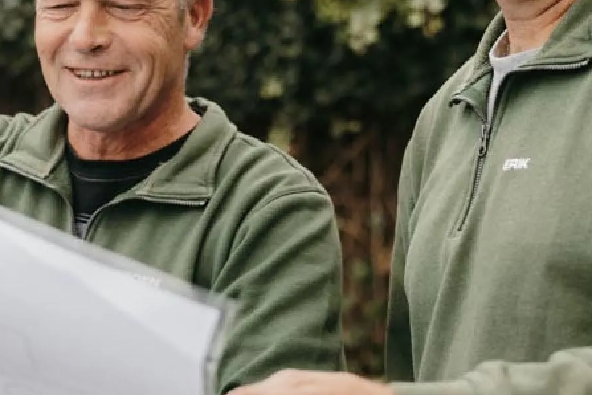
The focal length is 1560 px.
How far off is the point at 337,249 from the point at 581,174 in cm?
69

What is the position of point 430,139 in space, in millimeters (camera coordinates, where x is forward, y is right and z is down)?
(2322, 200, -86)

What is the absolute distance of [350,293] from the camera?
639cm

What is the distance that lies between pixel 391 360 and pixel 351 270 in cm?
397

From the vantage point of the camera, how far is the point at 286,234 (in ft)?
7.58

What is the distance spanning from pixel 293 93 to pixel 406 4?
60cm

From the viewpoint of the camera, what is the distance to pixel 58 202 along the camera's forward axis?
2.50 meters

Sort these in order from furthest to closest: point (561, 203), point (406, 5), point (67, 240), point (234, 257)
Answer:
1. point (406, 5)
2. point (234, 257)
3. point (561, 203)
4. point (67, 240)

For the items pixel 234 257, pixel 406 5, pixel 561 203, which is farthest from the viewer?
pixel 406 5

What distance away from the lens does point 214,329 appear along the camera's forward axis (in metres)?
1.28

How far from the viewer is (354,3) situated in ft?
19.2

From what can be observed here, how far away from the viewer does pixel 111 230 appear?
2439 millimetres

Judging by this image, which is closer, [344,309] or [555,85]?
[555,85]

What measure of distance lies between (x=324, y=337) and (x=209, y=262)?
215mm

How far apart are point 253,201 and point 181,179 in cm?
14

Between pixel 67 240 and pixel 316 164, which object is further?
pixel 316 164

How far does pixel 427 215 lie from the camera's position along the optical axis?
6.95 feet

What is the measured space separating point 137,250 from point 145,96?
258 mm

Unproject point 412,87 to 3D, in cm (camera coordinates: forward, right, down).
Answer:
(593, 44, -42)

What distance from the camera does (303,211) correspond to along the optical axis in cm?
233

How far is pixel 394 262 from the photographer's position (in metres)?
2.44

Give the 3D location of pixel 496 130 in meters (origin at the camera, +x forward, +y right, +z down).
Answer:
(1.97, 0.25, -0.08)

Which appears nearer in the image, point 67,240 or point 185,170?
point 67,240
